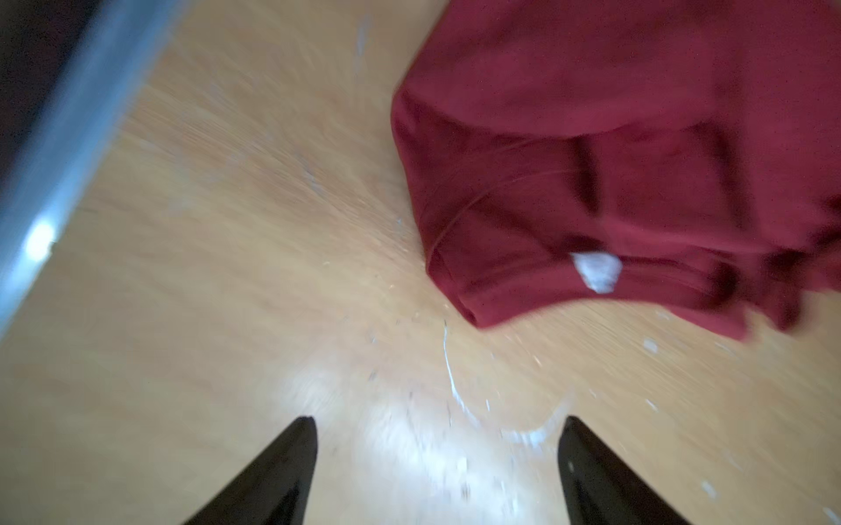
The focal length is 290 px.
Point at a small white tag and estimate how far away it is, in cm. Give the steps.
Location: (596, 270)
Endpoints: (596, 252), (596, 292)
Apparent span = 292 − 252 = 40 px
Actual span ≈ 2.2 cm
Distance from the camera = focal length × actual span ÷ apparent span = 290 × 2.2 ÷ 40 = 15.9 cm
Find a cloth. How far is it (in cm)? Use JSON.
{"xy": [614, 159], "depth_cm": 16.3}
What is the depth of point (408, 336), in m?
0.183
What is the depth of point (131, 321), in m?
0.168
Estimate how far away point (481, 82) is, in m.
0.154
